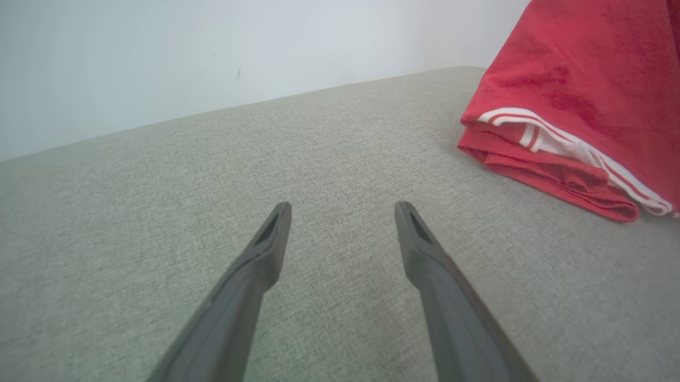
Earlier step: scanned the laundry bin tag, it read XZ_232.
What distance is the garment at (579,90) from the camera at, in inches? Tell me briefly.
Maybe 6.7 inches.

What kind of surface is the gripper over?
a flat, grey-green fabric-like surface

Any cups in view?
No, there's no cup in view.

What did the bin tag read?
XZ_232

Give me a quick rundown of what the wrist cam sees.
A folded red cloth item with white striped trim sits at the upper right, partly out of frame. The two dark gripper fingers are open at the bottom with nothing between them. The rest is a mostly bare grey-green surface with a pale wall behind it.

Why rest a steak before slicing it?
so it keeps more of its juices

